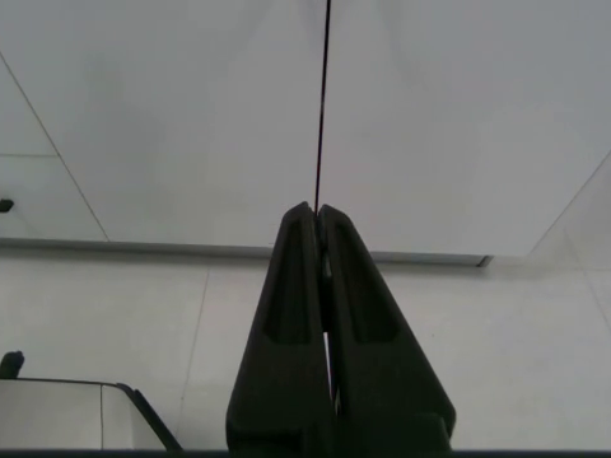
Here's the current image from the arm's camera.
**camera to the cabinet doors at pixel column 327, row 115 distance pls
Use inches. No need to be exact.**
20 inches

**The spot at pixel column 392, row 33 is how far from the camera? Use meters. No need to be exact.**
0.43 meters

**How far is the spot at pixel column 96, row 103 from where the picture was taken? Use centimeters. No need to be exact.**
51 centimeters

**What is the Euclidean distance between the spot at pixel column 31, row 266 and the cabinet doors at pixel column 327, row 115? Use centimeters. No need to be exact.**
68 centimeters

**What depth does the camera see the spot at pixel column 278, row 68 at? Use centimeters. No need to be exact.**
46 centimeters

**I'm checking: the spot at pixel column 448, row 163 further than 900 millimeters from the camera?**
nope

